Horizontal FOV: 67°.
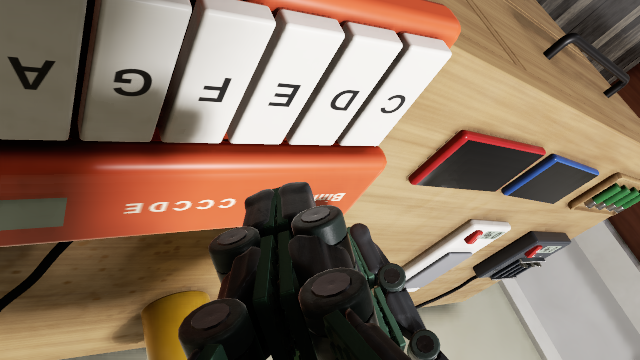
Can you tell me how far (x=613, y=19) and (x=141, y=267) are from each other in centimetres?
201.7

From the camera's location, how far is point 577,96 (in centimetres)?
54.8

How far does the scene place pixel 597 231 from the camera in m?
2.192

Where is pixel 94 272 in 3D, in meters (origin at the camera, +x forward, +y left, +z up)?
(0.383, 0.177, -0.073)

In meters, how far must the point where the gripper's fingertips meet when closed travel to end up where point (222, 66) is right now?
0.078

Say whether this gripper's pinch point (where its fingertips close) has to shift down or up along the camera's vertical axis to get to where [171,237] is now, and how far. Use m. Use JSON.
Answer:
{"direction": "down", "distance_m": 0.025}

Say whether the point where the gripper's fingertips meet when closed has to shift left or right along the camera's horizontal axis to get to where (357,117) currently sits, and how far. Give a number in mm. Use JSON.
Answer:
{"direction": "right", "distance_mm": 32}

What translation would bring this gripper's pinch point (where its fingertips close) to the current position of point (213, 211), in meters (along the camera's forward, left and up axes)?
(0.111, 0.049, 0.001)

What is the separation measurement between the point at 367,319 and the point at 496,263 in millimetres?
740

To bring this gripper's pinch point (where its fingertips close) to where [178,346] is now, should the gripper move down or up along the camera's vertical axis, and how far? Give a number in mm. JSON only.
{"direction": "down", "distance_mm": 131}

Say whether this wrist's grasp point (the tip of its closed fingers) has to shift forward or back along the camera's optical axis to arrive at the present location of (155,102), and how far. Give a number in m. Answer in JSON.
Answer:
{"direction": "forward", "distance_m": 0.034}

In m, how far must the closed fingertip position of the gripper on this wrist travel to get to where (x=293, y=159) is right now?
0.108

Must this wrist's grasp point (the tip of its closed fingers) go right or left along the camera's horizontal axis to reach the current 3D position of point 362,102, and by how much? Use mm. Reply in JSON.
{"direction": "right", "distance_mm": 34}

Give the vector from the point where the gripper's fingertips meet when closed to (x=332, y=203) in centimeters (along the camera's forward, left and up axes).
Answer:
(15.7, -2.0, 0.4)

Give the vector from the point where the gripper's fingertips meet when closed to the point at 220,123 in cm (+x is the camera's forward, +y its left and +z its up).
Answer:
(6.0, 3.5, 4.6)

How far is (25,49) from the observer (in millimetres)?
163

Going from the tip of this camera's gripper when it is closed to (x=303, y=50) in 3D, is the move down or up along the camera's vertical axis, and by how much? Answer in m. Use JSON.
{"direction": "up", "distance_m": 0.075}

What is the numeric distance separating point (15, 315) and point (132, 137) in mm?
276

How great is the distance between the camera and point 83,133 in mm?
204

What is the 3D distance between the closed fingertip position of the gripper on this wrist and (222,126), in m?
0.084
